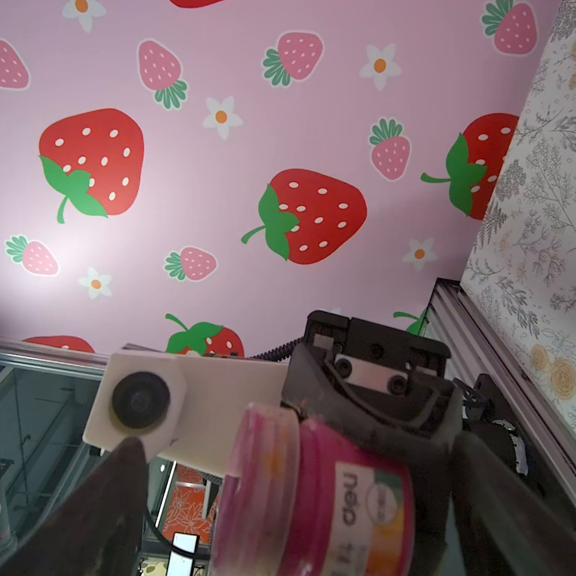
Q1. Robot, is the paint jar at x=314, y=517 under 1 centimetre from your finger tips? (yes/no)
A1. No

